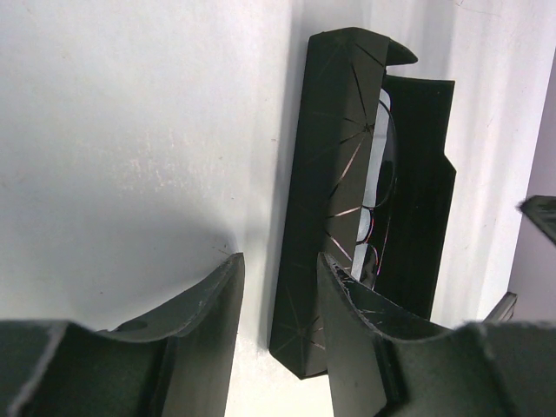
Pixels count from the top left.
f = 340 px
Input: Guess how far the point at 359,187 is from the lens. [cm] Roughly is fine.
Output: 15 cm
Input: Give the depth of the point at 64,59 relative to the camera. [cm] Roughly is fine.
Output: 9 cm
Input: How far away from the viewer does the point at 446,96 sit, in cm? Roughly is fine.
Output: 20 cm
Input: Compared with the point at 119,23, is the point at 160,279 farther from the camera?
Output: yes
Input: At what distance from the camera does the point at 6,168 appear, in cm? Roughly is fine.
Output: 9 cm
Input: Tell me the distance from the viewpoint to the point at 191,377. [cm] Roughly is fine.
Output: 7 cm
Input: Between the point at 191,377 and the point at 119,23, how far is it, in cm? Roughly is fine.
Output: 10 cm
